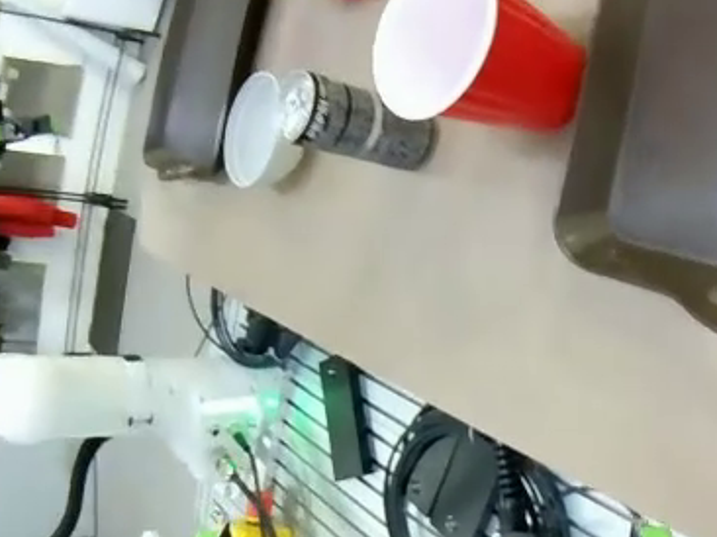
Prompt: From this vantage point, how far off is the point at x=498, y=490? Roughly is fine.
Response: 60 centimetres

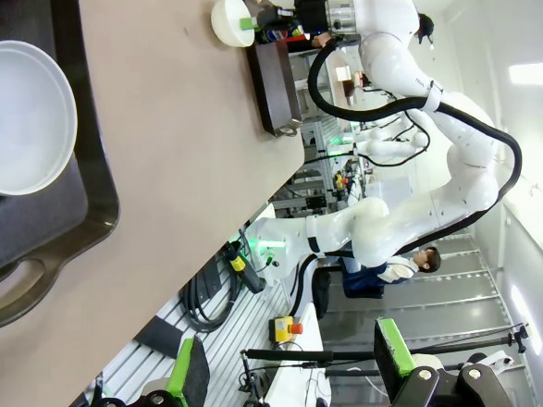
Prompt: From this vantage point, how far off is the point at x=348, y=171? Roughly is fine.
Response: 294 centimetres

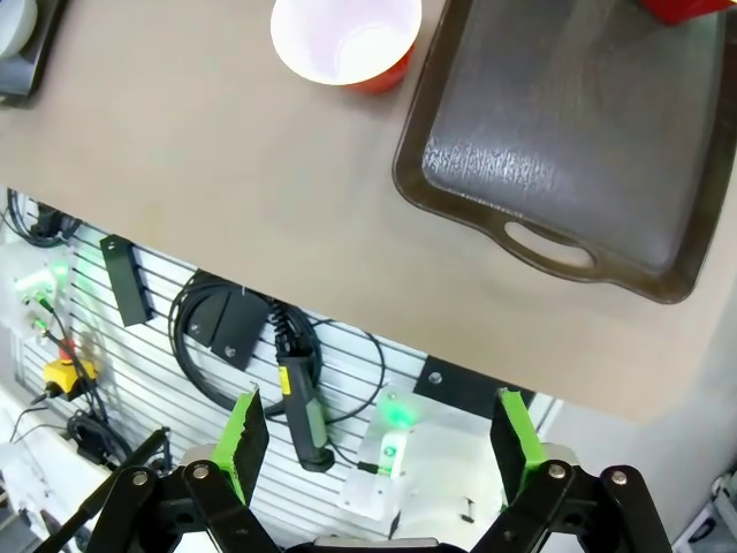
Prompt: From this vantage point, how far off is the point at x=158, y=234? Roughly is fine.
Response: 40 centimetres

